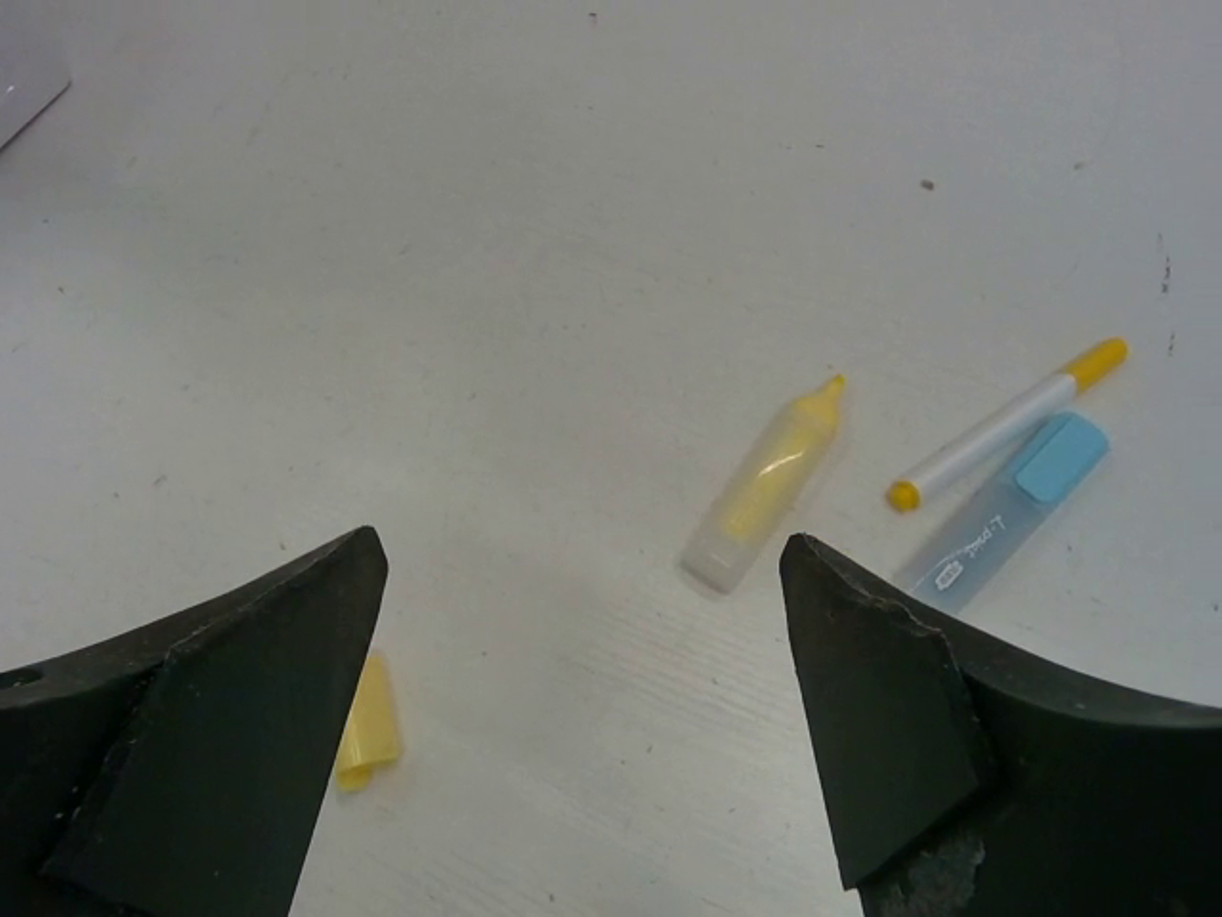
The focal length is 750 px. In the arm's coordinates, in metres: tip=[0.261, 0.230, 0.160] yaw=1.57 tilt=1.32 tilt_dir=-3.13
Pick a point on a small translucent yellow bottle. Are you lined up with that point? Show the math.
Small translucent yellow bottle: at (770, 478)
Spot straight below the gripper: (622, 675)
Gap right in the picture ≈ 0.059 m
Gap up in the picture ≈ 0.073 m
Picture right, in the arm's axes = (cos(yaw), sin(yaw)) = (cos(1.57), sin(1.57)) = (0.001, 1.000)
Picture up, in the arm's axes = (-sin(yaw), cos(yaw)) = (-1.000, 0.001)
Move = gap right × picture right + gap up × picture up = 0.059 × (0.001, 1.000) + 0.073 × (-1.000, 0.001) = (-0.073, 0.059) m
Goal = tip + move = (0.261, 0.230) + (-0.073, 0.059) = (0.188, 0.289) m
Length of the move = √((-0.073)² + 0.059²) = 0.094 m
Lined up (within 0.02 m)? 0.094 ≥ 0.02, so no
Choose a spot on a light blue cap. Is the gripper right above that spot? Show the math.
Light blue cap: at (1051, 467)
Spot straight below the gripper: (622, 675)
Gap right in the picture ≈ 0.166 m
Gap up in the picture ≈ 0.073 m
Picture right, in the arm's axes = (cos(yaw), sin(yaw)) = (cos(1.57), sin(1.57)) = (0.001, 1.000)
Picture up, in the arm's axes = (-sin(yaw), cos(yaw)) = (-1.000, 0.001)
Move = gap right × picture right + gap up × picture up = 0.166 × (0.001, 1.000) + 0.073 × (-1.000, 0.001) = (-0.073, 0.166) m
Goal = tip + move = (0.261, 0.230) + (-0.073, 0.166) = (0.188, 0.396) m
Length of the move = √((-0.073)² + 0.166²) = 0.181 m
Lined up (within 0.02 m)? 0.181 ≥ 0.02, so no
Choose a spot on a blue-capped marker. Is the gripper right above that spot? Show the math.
Blue-capped marker: at (969, 549)
Spot straight below the gripper: (622, 675)
Gap right in the picture ≈ 0.130 m
Gap up in the picture ≈ 0.042 m
Picture right, in the arm's axes = (cos(yaw), sin(yaw)) = (cos(1.57), sin(1.57)) = (0.001, 1.000)
Picture up, in the arm's axes = (-sin(yaw), cos(yaw)) = (-1.000, 0.001)
Move = gap right × picture right + gap up × picture up = 0.130 × (0.001, 1.000) + 0.042 × (-1.000, 0.001) = (-0.042, 0.130) m
Goal = tip + move = (0.261, 0.230) + (-0.042, 0.130) = (0.219, 0.360) m
Length of the move = √((-0.042)² + 0.130²) = 0.137 m
Lined up (within 0.02 m)? 0.137 ≥ 0.02, so no
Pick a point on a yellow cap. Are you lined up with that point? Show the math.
Yellow cap: at (1089, 367)
Spot straight below the gripper: (622, 675)
Gap right in the picture ≈ 0.196 m
Gap up in the picture ≈ 0.121 m
Picture right, in the arm's axes = (cos(yaw), sin(yaw)) = (cos(1.57), sin(1.57)) = (0.001, 1.000)
Picture up, in the arm's axes = (-sin(yaw), cos(yaw)) = (-1.000, 0.001)
Move = gap right × picture right + gap up × picture up = 0.196 × (0.001, 1.000) + 0.121 × (-1.000, 0.001) = (-0.121, 0.196) m
Goal = tip + move = (0.261, 0.230) + (-0.121, 0.196) = (0.140, 0.426) m
Length of the move = √((-0.121)² + 0.196²) = 0.230 m
Lined up (within 0.02 m)? 0.230 ≥ 0.02, so no
